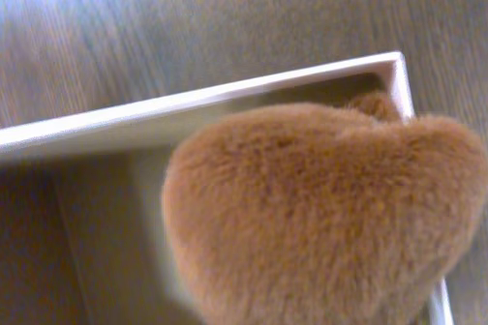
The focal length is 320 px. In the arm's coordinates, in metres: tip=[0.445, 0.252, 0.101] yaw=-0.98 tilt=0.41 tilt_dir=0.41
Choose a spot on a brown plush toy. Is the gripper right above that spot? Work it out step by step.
Brown plush toy: at (325, 196)
Where the gripper would land: (290, 288)
Error right in the image ≈ 0.006 m
Error up in the image ≈ 0.030 m
Image right, in the arm's axes = (cos(yaw), sin(yaw)) = (cos(-0.98), sin(-0.98)) = (0.557, -0.830)
Image up, in the arm's axes = (-sin(yaw), cos(yaw)) = (0.830, 0.557)
Move = error right × image right + error up × image up = 0.006 × (0.557, -0.830) + 0.030 × (0.830, 0.557) = (0.028, 0.012) m
Goal = tip + move = (0.445, 0.252) + (0.028, 0.012) = (0.473, 0.264) m
Length of the move = √(0.028² + 0.012²) = 0.030 m
Lined up (within 0.02 m)? 0.030 ≥ 0.02, so no
